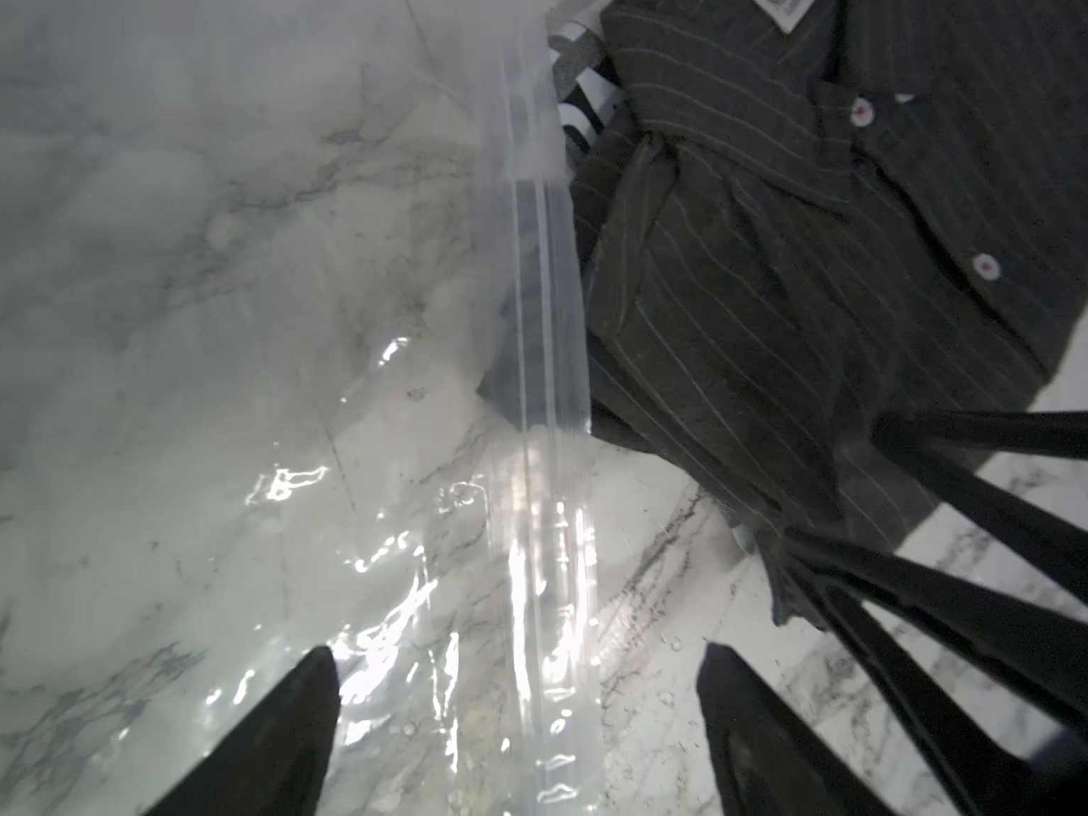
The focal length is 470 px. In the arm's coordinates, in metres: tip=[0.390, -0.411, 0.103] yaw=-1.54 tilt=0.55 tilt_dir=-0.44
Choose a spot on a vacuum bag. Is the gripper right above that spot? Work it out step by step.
Vacuum bag: pixel (407, 557)
Where the gripper would land: (450, 545)
Offset right in the image: about -0.016 m
Offset up in the image: about -0.003 m
Image right, in the arm's axes = (cos(yaw), sin(yaw)) = (cos(-1.54), sin(-1.54)) = (0.031, -1.000)
Image up, in the arm's axes = (-sin(yaw), cos(yaw)) = (1.000, 0.031)
Move = offset right * image right + offset up * image up = -0.016 * (0.031, -1.000) + (-0.003) * (1.000, 0.031) = (-0.003, 0.016) m
Goal = tip + move = (0.390, -0.411) + (-0.003, 0.016) = (0.387, -0.395) m
Distance to move = sqrt((-0.003)^2 + 0.016^2) = 0.016 m
Lined up (within 0.02 m)? 0.016 < 0.02, so yes
